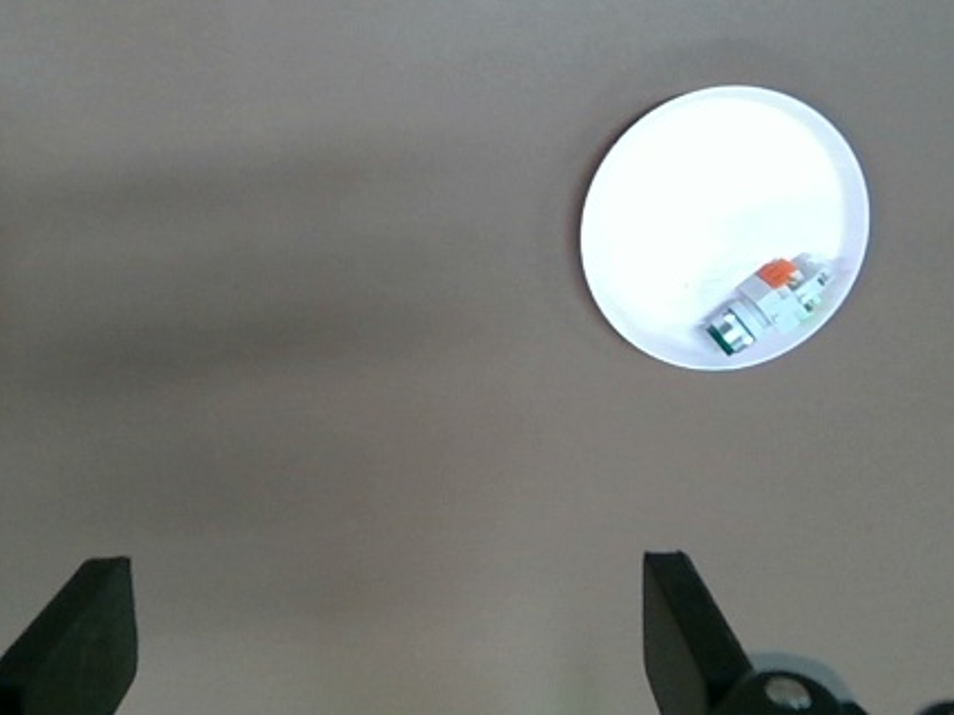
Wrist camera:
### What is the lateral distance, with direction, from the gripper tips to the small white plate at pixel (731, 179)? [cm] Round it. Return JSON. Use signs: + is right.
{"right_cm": 20}

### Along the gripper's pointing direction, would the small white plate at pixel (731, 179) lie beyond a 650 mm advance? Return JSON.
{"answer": false}

